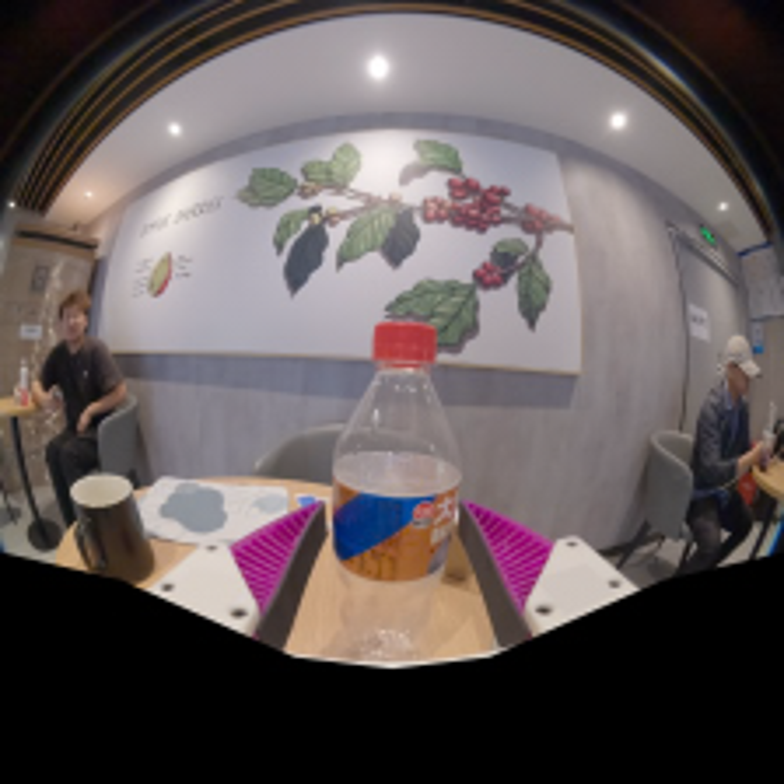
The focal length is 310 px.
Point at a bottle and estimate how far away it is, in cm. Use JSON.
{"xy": [397, 470], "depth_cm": 13.1}
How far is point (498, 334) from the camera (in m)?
1.190
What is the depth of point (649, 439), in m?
1.186
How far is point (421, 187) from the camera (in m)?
1.169
